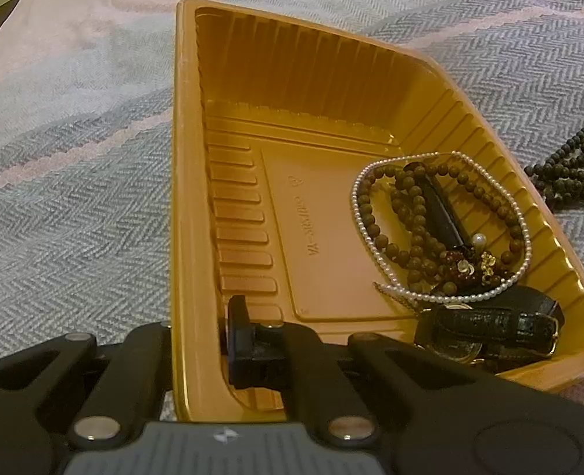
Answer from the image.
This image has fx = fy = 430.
(1) What's the z-distance of the point at [434, 178] from the camera, in centimeters?
Solution: 27.1 centimetres
(2) I'm wondering how far the point at [427, 204] is from the point at [181, 340]. In centimeters, please.
Solution: 19.6 centimetres
(3) Straight-line distance, the point at [460, 188] to the point at [434, 178], in centimeters?
Solution: 1.8 centimetres
